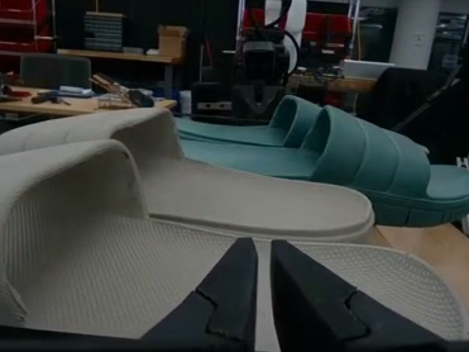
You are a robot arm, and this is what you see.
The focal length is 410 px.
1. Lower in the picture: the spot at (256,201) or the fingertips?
the fingertips
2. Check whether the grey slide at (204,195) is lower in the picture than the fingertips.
no
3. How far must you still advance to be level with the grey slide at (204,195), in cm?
12.7
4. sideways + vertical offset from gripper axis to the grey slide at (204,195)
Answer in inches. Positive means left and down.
(0.9, 1.1)
